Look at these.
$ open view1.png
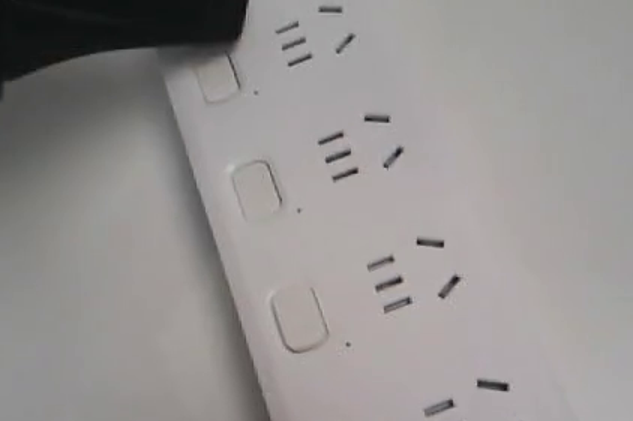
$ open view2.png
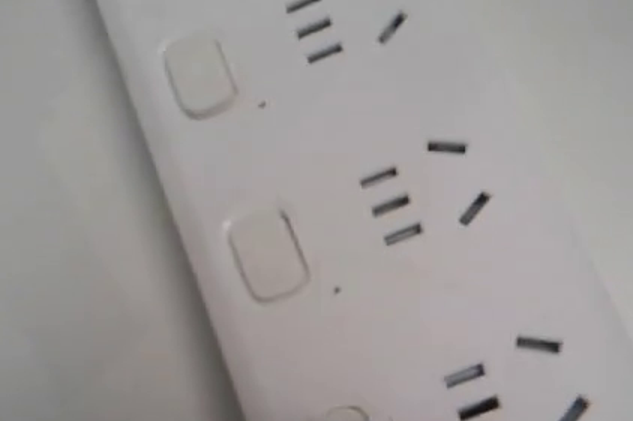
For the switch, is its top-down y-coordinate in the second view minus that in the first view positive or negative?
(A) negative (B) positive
A
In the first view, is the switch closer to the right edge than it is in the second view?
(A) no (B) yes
B
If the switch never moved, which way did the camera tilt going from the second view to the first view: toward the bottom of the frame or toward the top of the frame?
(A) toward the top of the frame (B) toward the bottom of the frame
A
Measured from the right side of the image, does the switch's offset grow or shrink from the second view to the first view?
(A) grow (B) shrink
B
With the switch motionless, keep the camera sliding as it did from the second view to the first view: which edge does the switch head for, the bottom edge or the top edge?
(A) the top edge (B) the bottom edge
B
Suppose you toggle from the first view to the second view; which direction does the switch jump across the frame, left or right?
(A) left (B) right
A
